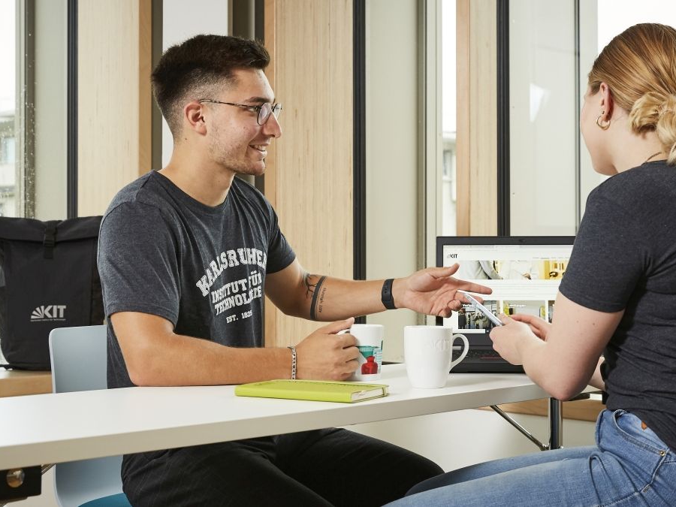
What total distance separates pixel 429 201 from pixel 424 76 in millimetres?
475

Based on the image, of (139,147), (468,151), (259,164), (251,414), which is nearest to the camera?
(251,414)

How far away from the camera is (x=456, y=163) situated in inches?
109

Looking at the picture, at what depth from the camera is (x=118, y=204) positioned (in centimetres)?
166

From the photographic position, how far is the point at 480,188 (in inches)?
107

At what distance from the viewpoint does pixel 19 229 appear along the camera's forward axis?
2.83m

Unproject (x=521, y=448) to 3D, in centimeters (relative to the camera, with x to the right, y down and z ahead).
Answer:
(58, 61, 260)

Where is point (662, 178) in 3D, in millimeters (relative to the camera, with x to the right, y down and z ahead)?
(465, -108, 1184)

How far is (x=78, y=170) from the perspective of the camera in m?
3.48

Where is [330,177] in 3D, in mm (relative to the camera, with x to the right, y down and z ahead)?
(-27, -292, 3180)

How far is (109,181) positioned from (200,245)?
1.86 metres

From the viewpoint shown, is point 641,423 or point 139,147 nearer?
point 641,423

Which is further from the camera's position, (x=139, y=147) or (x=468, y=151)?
(x=139, y=147)

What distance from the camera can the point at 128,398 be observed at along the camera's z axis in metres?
1.34

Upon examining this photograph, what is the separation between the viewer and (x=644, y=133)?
1289mm

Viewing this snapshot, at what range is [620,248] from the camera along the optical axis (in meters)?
1.16

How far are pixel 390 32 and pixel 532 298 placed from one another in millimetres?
1534

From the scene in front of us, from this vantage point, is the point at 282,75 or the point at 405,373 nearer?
the point at 405,373

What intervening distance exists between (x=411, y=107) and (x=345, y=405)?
83.3 inches

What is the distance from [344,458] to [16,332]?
1630 millimetres

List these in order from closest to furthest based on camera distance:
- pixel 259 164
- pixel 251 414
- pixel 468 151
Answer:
pixel 251 414 → pixel 259 164 → pixel 468 151

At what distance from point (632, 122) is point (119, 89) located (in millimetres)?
2596

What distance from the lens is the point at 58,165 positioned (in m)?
3.48
